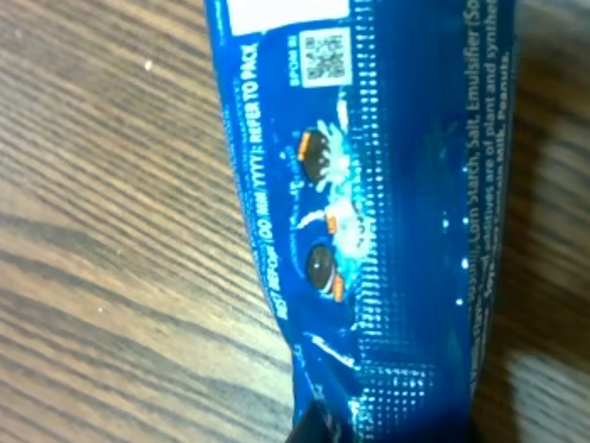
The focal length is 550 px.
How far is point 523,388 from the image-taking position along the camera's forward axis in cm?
10.4

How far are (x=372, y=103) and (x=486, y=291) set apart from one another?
31mm

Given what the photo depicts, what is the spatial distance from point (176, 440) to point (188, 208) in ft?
0.213

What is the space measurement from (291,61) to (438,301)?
0.034 meters

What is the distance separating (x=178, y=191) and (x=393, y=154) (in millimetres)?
79

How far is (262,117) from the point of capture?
2.76 inches

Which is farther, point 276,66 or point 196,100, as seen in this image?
point 196,100

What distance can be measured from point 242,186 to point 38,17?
0.090 metres

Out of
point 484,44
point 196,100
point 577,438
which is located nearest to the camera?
point 484,44

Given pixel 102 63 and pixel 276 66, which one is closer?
pixel 276 66

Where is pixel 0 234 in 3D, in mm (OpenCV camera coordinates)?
(-78, 3, 163)

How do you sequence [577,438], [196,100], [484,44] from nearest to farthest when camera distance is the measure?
[484,44]
[577,438]
[196,100]

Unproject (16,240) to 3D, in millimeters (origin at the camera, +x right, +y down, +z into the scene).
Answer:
(-73, 5, 161)

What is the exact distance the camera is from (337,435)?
7.4cm

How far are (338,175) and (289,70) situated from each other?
0.014 meters

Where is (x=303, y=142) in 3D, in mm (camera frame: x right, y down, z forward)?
(1, -10, 67)

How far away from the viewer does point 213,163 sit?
12.6 centimetres

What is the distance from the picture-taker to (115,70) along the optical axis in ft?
0.431

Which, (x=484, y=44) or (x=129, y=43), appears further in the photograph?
(x=129, y=43)

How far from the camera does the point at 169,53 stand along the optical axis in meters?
0.124

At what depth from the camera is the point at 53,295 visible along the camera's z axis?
6.27 inches

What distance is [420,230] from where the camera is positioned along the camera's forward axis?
64 millimetres

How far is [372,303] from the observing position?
2.62 inches
